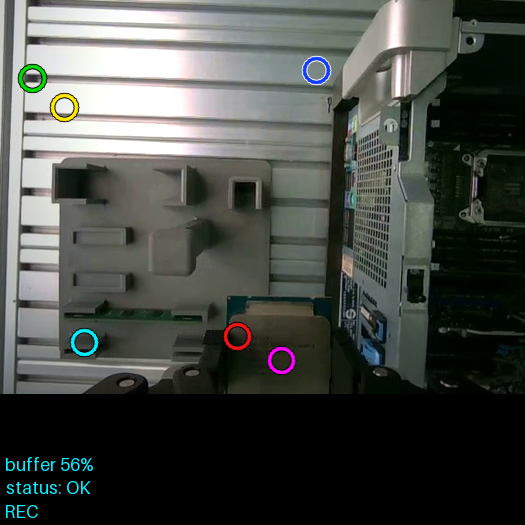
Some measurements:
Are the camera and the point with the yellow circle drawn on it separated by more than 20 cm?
yes

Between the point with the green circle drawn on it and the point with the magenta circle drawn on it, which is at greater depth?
the point with the green circle drawn on it

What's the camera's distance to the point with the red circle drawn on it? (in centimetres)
15.0 cm

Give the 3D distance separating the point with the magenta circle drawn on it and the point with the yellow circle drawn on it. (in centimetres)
35.4 cm

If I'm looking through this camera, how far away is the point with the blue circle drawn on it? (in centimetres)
38.1 cm

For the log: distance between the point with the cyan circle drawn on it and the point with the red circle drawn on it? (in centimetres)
27.8 cm

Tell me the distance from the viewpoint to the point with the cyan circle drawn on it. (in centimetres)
35.4 cm

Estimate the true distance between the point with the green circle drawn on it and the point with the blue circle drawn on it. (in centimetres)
30.1 cm

